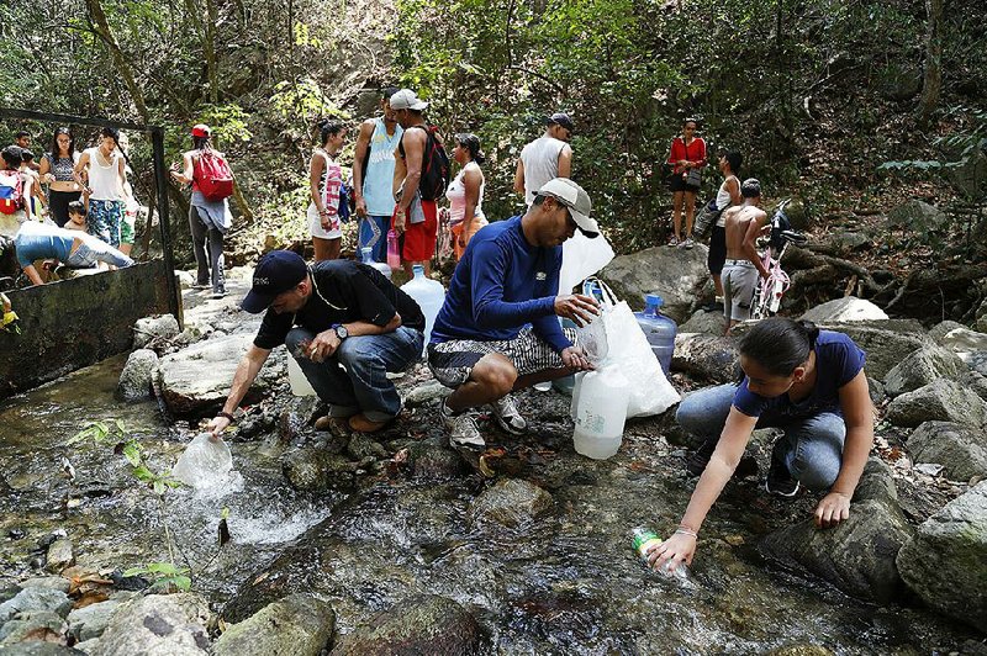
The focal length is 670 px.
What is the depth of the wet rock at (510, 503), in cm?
319.3
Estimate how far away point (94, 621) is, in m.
2.291
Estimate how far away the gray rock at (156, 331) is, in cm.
577.0
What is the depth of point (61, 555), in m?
2.828
